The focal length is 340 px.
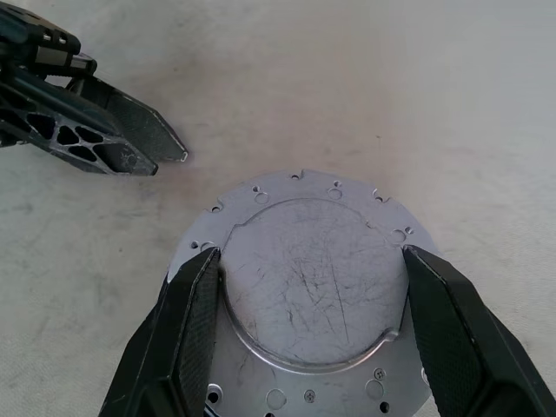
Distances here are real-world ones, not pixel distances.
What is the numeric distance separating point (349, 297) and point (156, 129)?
13.2cm

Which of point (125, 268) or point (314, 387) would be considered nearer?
point (314, 387)

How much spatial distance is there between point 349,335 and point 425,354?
0.019 meters

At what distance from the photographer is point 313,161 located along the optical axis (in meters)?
0.184

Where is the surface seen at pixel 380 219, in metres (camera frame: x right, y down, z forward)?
(0.035, 0.004, 0.114)

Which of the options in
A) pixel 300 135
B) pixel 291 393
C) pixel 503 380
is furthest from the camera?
pixel 300 135

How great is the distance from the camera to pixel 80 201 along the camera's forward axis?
0.177 meters

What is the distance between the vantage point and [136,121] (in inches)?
6.87

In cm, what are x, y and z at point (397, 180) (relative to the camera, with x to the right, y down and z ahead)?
(6.1, -1.4, 17.2)

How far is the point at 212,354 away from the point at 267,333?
0.015m

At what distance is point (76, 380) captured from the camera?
0.422 feet

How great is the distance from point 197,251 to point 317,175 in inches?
1.94

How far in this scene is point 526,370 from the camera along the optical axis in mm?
62

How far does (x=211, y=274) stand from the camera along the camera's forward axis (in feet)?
0.312

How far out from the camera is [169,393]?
0.202 ft

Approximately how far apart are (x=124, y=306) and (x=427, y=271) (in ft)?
0.391

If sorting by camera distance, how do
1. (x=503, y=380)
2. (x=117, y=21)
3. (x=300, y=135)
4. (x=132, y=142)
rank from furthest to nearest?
(x=117, y=21), (x=300, y=135), (x=132, y=142), (x=503, y=380)

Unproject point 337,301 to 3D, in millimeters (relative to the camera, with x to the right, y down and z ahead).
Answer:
(17, 26, 95)

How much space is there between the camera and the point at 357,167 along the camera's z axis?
0.588ft

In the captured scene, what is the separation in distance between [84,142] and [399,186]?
0.459 feet

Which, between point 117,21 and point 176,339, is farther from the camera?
point 117,21

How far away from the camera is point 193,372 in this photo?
0.071 m

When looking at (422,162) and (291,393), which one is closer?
(291,393)
